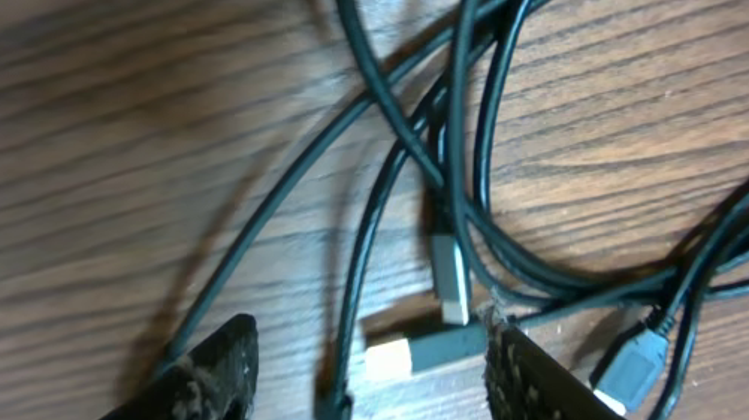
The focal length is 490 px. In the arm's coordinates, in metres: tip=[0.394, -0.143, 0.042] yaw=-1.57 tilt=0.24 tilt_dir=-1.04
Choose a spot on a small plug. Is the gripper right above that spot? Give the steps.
Small plug: at (628, 369)
Spot straight below the gripper: (341, 230)
Gap right in the image ≈ 0.100 m
Gap up in the image ≈ -0.059 m
Image right, in the arm's axes = (cos(yaw), sin(yaw)) = (cos(-1.57), sin(-1.57)) = (0.001, -1.000)
Image up, in the arm's axes = (-sin(yaw), cos(yaw)) = (1.000, 0.001)
Move = gap right · image right + gap up · image up = 0.100 · (0.001, -1.000) + (-0.059) · (1.000, 0.001) = (-0.059, -0.100) m
Target = tip + move = (0.394, -0.143) + (-0.059, -0.100) = (0.335, -0.243) m
Distance to move = √((-0.059)² + (-0.100)²) = 0.116 m
Lined up (within 0.02 m)? 0.116 ≥ 0.02, so no
